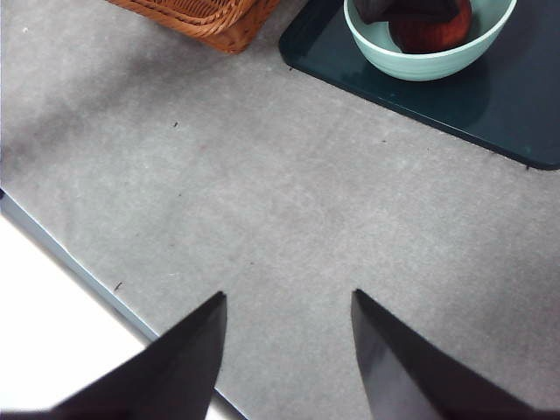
The distance between the lens and the bowl at (428, 60) is 11 in.
The distance between the lens and the spot at pixel (23, 120) is 17 in.
The distance between the lens and the spot at pixel (38, 243) is 15 in.
The distance between the lens and the spot at pixel (417, 342) is 3 in.
The distance between the lens and the spot at pixel (122, 76) is 17 in.
The distance between the lens and the spot at pixel (383, 122) is 13 in.
The depth of the spot at pixel (510, 310) is 10 in.
